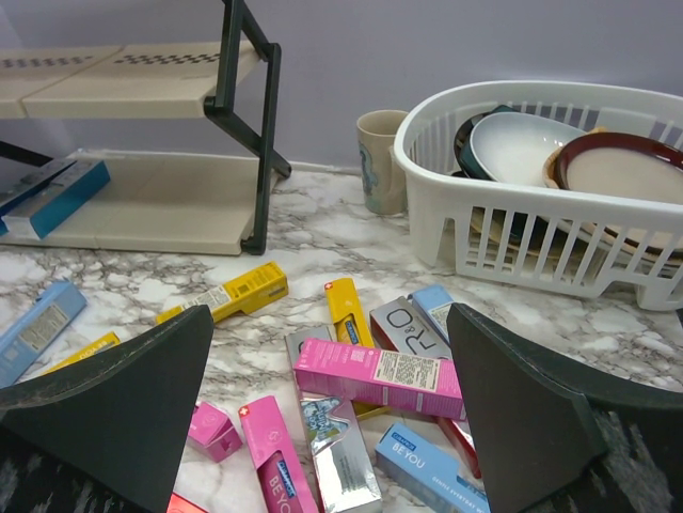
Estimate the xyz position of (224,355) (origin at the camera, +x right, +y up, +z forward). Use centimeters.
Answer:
(-13.9, -11.2, 48.5)

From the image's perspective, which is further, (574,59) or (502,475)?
(574,59)

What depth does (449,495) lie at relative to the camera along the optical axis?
0.32m

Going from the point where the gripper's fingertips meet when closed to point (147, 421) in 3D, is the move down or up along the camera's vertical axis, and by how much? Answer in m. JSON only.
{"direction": "down", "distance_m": 0.020}

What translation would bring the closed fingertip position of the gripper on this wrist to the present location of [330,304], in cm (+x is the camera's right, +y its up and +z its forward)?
(-1.0, -3.3, 34.1)

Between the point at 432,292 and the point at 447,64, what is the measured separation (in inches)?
15.23

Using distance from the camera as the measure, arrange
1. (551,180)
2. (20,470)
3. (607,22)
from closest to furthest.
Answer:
(20,470) → (551,180) → (607,22)

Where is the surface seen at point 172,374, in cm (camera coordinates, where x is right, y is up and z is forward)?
(-4.7, -3.2, 11.5)

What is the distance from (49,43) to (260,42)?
1.590 feet

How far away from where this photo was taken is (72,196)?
0.68 m

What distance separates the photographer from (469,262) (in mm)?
532

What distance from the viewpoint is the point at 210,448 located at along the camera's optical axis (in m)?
0.37

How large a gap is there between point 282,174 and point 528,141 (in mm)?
414

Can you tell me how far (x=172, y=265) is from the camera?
2.005ft

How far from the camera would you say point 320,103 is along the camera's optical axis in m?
0.74

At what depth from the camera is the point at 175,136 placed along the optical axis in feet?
2.81

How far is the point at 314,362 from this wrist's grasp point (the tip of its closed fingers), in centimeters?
24.6

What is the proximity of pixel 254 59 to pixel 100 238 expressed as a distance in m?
0.35

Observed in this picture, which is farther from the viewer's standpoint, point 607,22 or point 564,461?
point 607,22

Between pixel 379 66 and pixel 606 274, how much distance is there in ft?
1.51

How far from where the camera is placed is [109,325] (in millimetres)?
531

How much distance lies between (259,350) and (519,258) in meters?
0.32

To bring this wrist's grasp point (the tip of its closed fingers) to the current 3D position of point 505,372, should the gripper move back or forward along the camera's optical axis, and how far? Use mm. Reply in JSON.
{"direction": "back", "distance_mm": 53}

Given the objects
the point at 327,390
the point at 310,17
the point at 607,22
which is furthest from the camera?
the point at 310,17

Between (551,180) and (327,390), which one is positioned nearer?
(327,390)

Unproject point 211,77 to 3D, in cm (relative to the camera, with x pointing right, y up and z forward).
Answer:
(-16.7, 22.9, 52.5)

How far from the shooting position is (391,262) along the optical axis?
0.59 m
